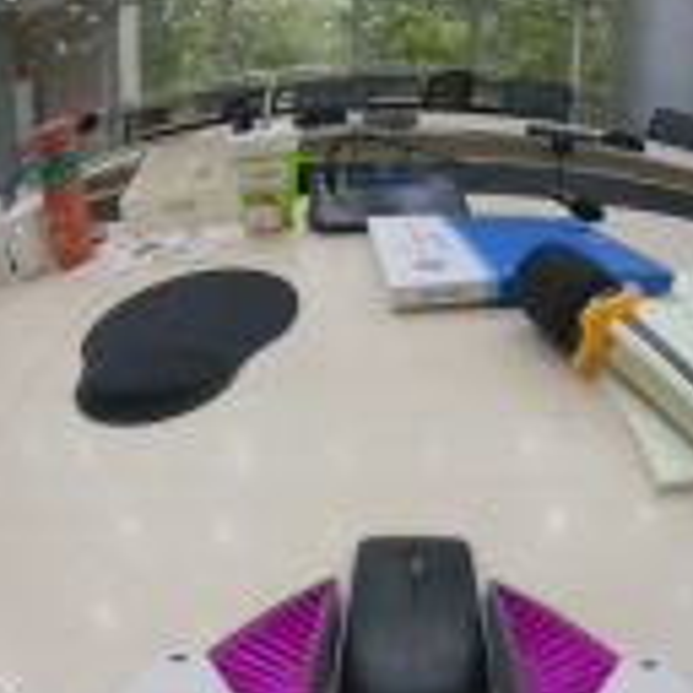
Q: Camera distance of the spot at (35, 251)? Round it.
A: 59 centimetres
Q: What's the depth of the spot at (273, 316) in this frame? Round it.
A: 40 centimetres
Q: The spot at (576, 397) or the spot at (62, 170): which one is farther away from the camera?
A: The spot at (62, 170)
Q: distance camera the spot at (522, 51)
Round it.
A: 428 centimetres
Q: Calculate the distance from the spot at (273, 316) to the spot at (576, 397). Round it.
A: 25 centimetres
